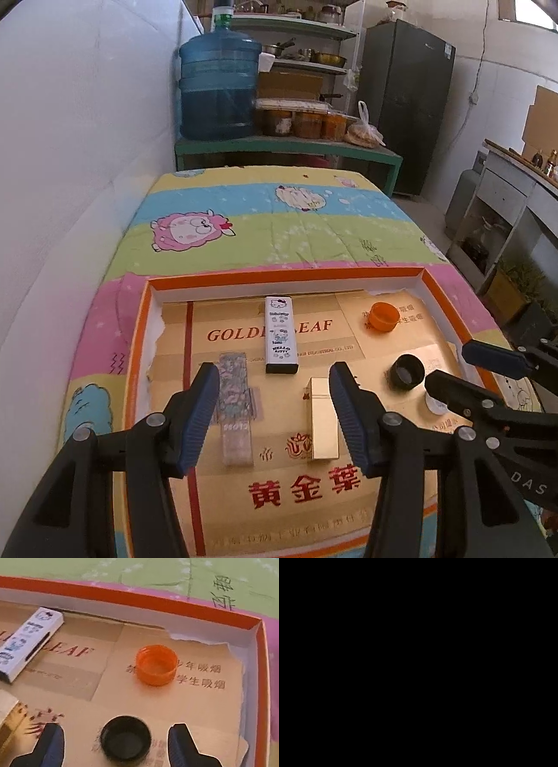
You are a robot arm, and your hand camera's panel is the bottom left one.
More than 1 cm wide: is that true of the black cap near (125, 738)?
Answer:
yes
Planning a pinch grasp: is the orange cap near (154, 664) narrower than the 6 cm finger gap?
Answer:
yes
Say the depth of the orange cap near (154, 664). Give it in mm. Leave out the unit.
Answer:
216
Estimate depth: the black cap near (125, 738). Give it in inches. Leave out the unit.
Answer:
6.7
